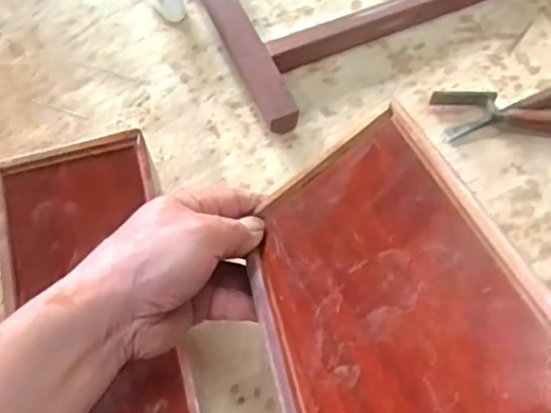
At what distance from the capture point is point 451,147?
0.61 metres

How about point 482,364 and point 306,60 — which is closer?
point 482,364

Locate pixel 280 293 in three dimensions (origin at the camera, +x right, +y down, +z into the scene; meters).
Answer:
(0.003, 0.048, 0.341)

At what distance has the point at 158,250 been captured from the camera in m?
0.32

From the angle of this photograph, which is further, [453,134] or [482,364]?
[453,134]

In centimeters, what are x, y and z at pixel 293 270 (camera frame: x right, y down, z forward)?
(1.0, 3.6, 34.8)

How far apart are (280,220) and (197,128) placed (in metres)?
0.26

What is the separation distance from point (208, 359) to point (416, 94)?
335 mm

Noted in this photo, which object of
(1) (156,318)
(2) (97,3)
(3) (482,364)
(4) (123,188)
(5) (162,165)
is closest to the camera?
(3) (482,364)

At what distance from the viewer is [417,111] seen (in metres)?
0.63

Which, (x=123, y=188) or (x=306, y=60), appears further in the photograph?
(x=306, y=60)

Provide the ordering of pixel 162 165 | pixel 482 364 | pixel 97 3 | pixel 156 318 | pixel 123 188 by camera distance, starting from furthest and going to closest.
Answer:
1. pixel 97 3
2. pixel 162 165
3. pixel 123 188
4. pixel 156 318
5. pixel 482 364

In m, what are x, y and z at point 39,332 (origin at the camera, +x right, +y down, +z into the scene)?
(-0.114, 0.061, 0.292)

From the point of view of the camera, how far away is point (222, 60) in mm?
651

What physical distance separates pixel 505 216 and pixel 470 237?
32.8 centimetres

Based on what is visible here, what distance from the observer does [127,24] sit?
2.169 ft

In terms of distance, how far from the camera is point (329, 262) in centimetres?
33.0

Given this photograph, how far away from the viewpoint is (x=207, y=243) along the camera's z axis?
33.3 centimetres

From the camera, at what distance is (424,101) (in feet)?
2.09

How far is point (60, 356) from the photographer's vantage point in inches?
11.58

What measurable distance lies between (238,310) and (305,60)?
12.86 inches

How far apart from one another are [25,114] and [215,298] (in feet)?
1.16

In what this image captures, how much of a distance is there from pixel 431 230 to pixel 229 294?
0.14 meters
